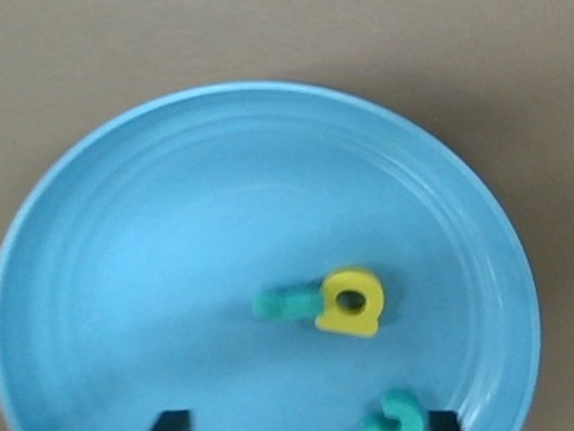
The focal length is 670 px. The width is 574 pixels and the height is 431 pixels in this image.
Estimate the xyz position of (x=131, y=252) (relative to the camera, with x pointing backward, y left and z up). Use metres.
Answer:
(-0.260, 0.058, -0.014)

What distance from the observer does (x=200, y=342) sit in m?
0.268

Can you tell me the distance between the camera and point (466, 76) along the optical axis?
0.783 feet

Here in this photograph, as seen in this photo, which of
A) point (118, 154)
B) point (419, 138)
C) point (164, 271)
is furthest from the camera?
point (164, 271)

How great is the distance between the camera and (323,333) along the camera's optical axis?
0.264 m

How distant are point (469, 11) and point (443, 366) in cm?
13.6

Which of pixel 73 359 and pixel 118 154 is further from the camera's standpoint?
pixel 73 359

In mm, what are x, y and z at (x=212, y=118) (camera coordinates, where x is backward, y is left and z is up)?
(-237, 26, 34)

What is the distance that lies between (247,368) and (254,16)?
0.135 metres

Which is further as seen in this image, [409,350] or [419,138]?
[409,350]

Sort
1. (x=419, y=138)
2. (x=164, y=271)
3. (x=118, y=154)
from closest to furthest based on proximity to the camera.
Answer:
1. (x=419, y=138)
2. (x=118, y=154)
3. (x=164, y=271)

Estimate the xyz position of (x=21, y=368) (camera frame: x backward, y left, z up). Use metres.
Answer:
(-0.257, 0.097, -0.056)

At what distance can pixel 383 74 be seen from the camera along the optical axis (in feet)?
0.788

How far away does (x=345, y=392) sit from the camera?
0.883 ft

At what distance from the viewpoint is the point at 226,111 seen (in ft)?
0.771

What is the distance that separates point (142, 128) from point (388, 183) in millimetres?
89

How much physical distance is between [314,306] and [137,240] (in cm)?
7.1

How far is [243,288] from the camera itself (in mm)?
261

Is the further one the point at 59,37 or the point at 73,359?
the point at 73,359

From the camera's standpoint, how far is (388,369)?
26.5 centimetres

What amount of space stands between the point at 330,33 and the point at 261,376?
0.445 ft

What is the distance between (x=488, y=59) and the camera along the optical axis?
0.775ft

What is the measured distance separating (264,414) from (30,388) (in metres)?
0.089
